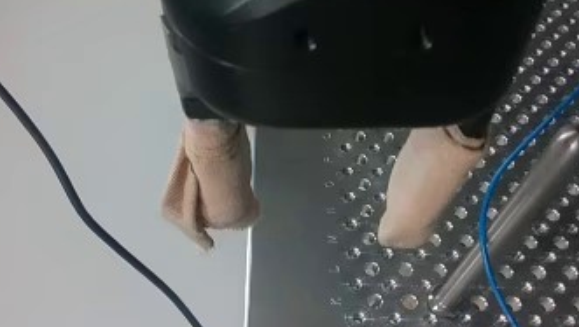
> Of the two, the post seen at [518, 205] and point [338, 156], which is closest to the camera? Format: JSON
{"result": "post seen at [518, 205]"}
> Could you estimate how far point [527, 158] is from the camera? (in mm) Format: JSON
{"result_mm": 368}
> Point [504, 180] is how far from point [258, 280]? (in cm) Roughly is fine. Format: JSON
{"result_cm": 18}
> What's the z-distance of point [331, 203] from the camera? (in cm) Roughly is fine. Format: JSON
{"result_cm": 34}
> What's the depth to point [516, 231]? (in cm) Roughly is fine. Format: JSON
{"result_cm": 22}
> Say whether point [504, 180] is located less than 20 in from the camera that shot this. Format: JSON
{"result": true}
